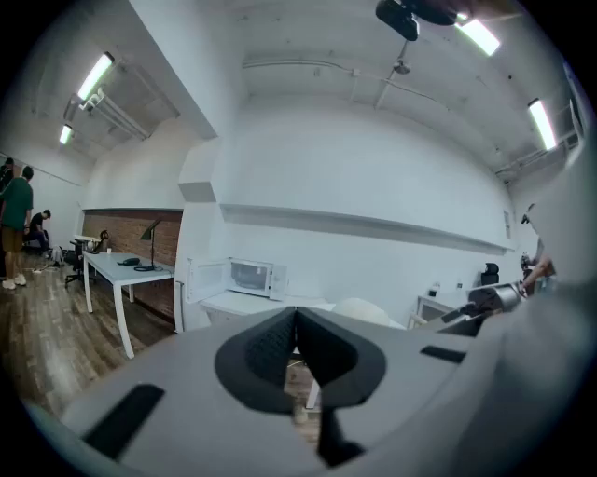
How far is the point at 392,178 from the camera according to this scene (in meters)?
1.171

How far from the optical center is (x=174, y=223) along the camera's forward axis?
135.6cm

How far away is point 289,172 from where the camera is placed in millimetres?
1197

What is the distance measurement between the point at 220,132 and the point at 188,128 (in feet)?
3.269

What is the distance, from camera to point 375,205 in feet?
3.762

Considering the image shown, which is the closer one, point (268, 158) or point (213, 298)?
point (213, 298)

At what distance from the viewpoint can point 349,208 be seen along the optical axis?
3.770ft

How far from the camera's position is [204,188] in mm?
1068

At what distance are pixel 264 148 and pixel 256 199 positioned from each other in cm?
55.9

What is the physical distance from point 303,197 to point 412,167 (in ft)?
4.158

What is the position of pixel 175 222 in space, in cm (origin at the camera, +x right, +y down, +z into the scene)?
(-145.9, -19.9, 135.7)

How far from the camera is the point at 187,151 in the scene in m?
1.319

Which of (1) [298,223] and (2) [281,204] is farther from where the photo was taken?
(1) [298,223]

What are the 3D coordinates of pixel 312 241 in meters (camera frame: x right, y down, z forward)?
(0.123, 0.027, 1.283)

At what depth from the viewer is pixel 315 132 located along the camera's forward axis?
1243 millimetres

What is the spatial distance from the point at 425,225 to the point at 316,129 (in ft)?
4.884

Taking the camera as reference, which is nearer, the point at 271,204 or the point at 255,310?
the point at 255,310

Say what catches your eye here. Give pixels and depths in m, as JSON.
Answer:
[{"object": "microwave", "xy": [253, 277], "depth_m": 0.965}]
